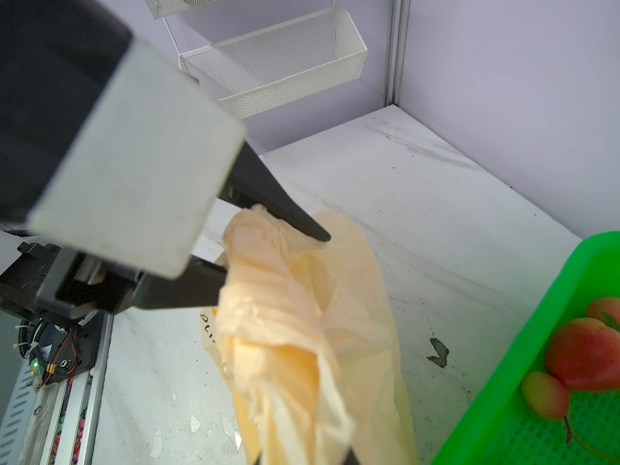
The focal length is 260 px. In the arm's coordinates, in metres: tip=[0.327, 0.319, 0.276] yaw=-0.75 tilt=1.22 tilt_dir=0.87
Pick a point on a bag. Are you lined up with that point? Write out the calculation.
Bag: pixel (324, 410)
Where the gripper would land if lowered straight down: (335, 448)
Gap right in the picture ≈ 0.009 m (measured in the arm's xy plane; from this camera angle, the point appears left of the landing spot)
Gap up in the picture ≈ -0.014 m (measured in the arm's xy plane; from this camera angle, the point appears above the landing spot)
Picture right, in the arm's axes = (cos(yaw), sin(yaw)) = (cos(-0.75), sin(-0.75)) = (0.732, -0.682)
Picture up, in the arm's axes = (-sin(yaw), cos(yaw)) = (0.682, 0.732)
Move = gap right × picture right + gap up × picture up = 0.009 × (0.732, -0.682) + (-0.014) × (0.682, 0.732) = (-0.003, -0.016) m
Target = tip + move = (0.327, 0.319) + (-0.003, -0.016) = (0.324, 0.303) m
Length of the move = √((-0.003)² + (-0.016)²) = 0.016 m
Lined up (within 0.02 m)? 0.016 < 0.02, so yes
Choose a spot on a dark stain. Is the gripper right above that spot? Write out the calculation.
Dark stain: pixel (440, 347)
Where the gripper would land if lowered straight down: (335, 448)
Gap right in the picture ≈ 0.139 m
Gap up in the picture ≈ 0.088 m
Picture right, in the arm's axes = (cos(yaw), sin(yaw)) = (cos(-0.75), sin(-0.75)) = (0.732, -0.682)
Picture up, in the arm's axes = (-sin(yaw), cos(yaw)) = (0.682, 0.732)
Move = gap right × picture right + gap up × picture up = 0.139 × (0.732, -0.682) + 0.088 × (0.682, 0.732) = (0.162, -0.030) m
Target = tip + move = (0.327, 0.319) + (0.162, -0.030) = (0.489, 0.289) m
Length of the move = √(0.162² + (-0.030)²) = 0.165 m
Lined up (within 0.02 m)? 0.165 ≥ 0.02, so no
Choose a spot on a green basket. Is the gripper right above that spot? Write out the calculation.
Green basket: pixel (505, 443)
Where the gripper would land if lowered straight down: (335, 448)
Gap right in the picture ≈ 0.168 m
Gap up in the picture ≈ 0.000 m
Picture right, in the arm's axes = (cos(yaw), sin(yaw)) = (cos(-0.75), sin(-0.75)) = (0.732, -0.682)
Picture up, in the arm's axes = (-sin(yaw), cos(yaw)) = (0.682, 0.732)
Move = gap right × picture right + gap up × picture up = 0.168 × (0.732, -0.682) + 0.000 × (0.682, 0.732) = (0.123, -0.115) m
Target = tip + move = (0.327, 0.319) + (0.123, -0.115) = (0.450, 0.204) m
Length of the move = √(0.123² + (-0.115)²) = 0.168 m
Lined up (within 0.02 m)? 0.168 ≥ 0.02, so no
